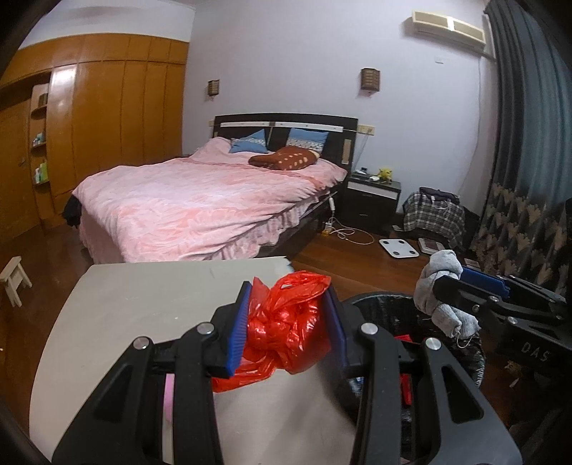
camera to the pale grey worktop located at <142, 304> distance pls
370 millimeters
What's the depth to point <218, 336>?
76 millimeters
Find the real distance, not the image one, between the crumpled red plastic bag located at <286, 322> and the pale grey worktop located at <142, 304>.
418 millimeters
So how much further back is the pink cover located at <200, 200> than the crumpled red plastic bag located at <286, 322>, then?
789 millimeters
Who is nearer to the camera, point <202, 305> or point <310, 282>?
point <310, 282>
